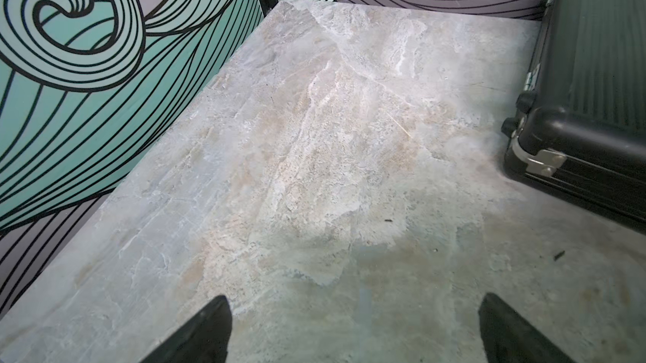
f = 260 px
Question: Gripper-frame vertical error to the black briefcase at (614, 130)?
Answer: 3.6 cm up

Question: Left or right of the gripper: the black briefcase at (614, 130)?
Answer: right

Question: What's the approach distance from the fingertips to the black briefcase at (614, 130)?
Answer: 7.2 cm

